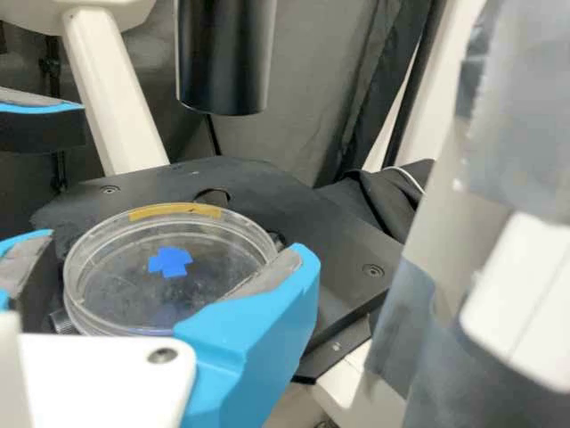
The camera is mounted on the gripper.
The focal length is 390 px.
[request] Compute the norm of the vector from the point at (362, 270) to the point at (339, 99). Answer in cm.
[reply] 88.8 cm
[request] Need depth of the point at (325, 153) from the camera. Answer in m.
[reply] 1.115 m
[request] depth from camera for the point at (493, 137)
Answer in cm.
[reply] 7.2 cm
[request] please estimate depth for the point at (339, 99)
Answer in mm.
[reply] 1044 mm
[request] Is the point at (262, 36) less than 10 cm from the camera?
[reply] no
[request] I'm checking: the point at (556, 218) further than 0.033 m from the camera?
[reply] yes
